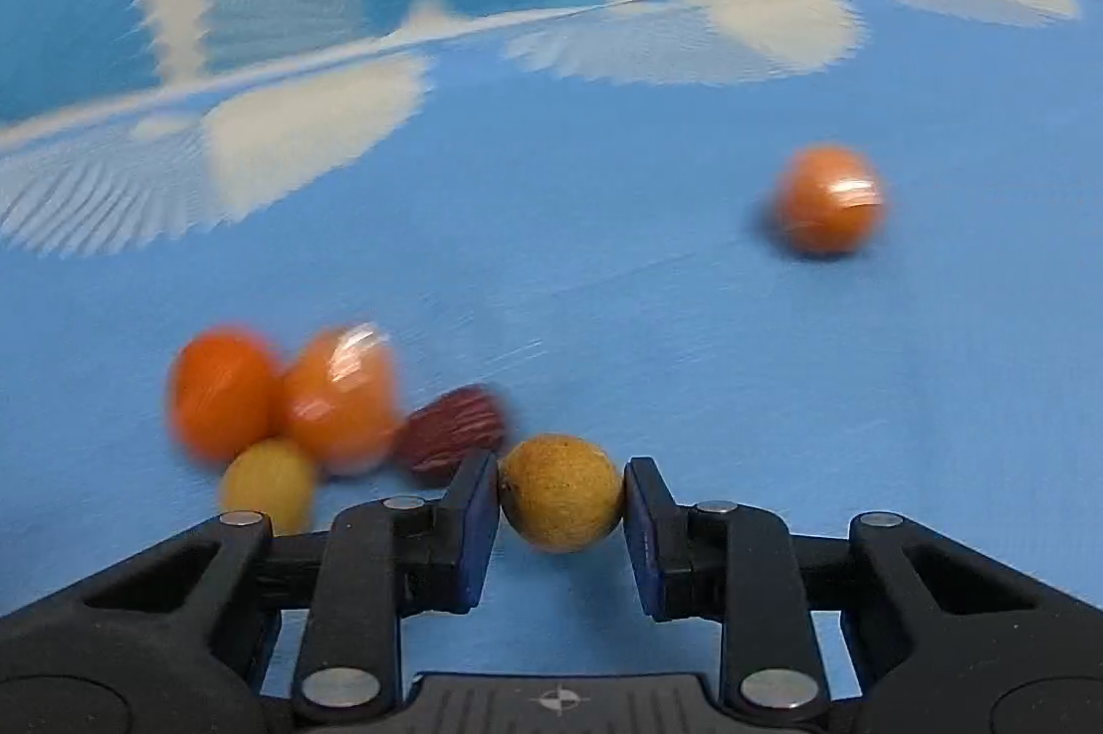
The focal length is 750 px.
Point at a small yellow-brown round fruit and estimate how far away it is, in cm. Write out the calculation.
Pixel: (559, 481)
Endpoints: (561, 435), (561, 551)
Size in pixels = 551 − 435 = 116 px
Physical size ≈ 2.1 cm
Distance from the camera = focal length × physical size / size in pixels = 750 × 2.1 / 116 = 13.6 cm
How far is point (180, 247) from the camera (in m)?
0.271
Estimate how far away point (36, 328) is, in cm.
23.4
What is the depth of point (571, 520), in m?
0.125
